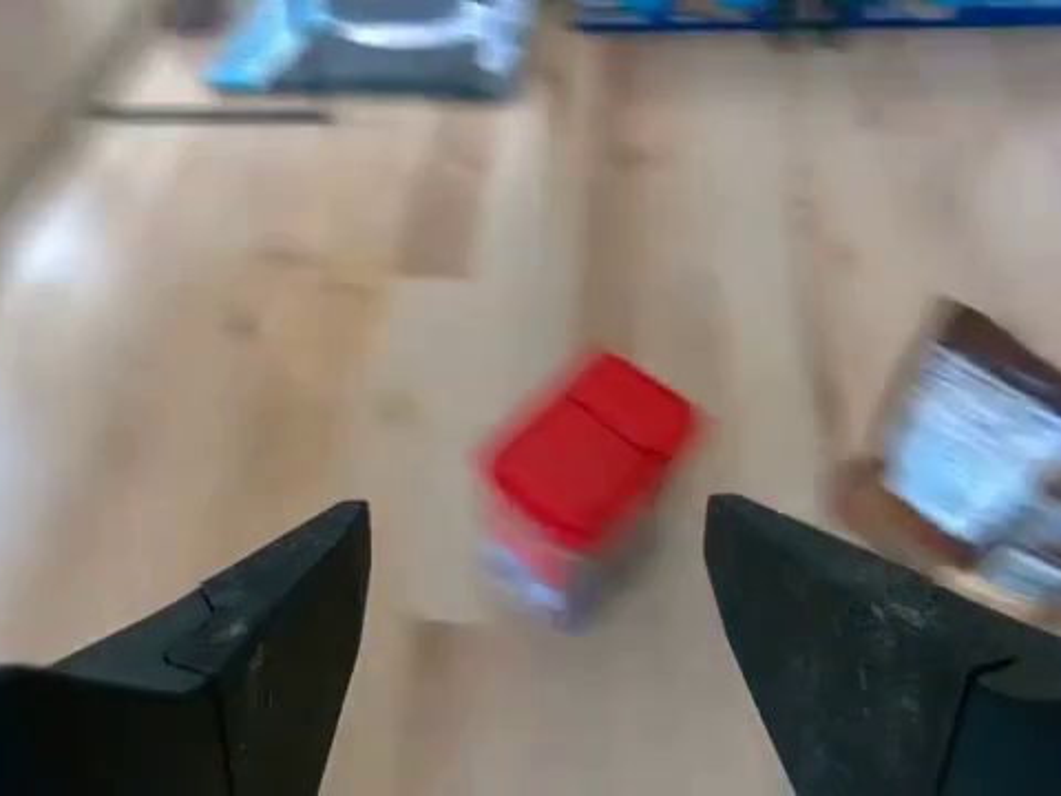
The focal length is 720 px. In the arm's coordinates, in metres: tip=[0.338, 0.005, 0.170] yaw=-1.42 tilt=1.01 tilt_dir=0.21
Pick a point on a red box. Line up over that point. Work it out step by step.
Red box: pixel (586, 478)
Where the gripper would land: (538, 763)
Gap right in the picture ≈ 0.019 m
Gap up in the picture ≈ 0.062 m
Picture right, in the arm's axes = (cos(yaw), sin(yaw)) = (cos(-1.42), sin(-1.42)) = (0.150, -0.989)
Picture up, in the arm's axes = (-sin(yaw), cos(yaw)) = (0.989, 0.150)
Move = gap right × picture right + gap up × picture up = 0.019 × (0.150, -0.989) + 0.062 × (0.989, 0.150) = (0.064, -0.009) m
Goal = tip + move = (0.338, 0.005) + (0.064, -0.009) = (0.402, -0.004) m
Length of the move = √(0.064² + (-0.009)²) = 0.065 m
Lined up before moving (within 0.02 m)? 0.065 ≥ 0.02, so no
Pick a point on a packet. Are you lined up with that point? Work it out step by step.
Packet: pixel (991, 478)
Where the gripper would land: (538, 763)
Gap right in the picture ≈ 0.140 m
Gap up in the picture ≈ 0.061 m
Picture right, in the arm's axes = (cos(yaw), sin(yaw)) = (cos(-1.42), sin(-1.42)) = (0.150, -0.989)
Picture up, in the arm's axes = (-sin(yaw), cos(yaw)) = (0.989, 0.150)
Move = gap right × picture right + gap up × picture up = 0.140 × (0.150, -0.989) + 0.061 × (0.989, 0.150) = (0.081, -0.129) m
Goal = tip + move = (0.338, 0.005) + (0.081, -0.129) = (0.419, -0.124) m
Length of the move = √(0.081² + (-0.129)²) = 0.152 m
Lined up (within 0.02 m)? 0.152 ≥ 0.02, so no
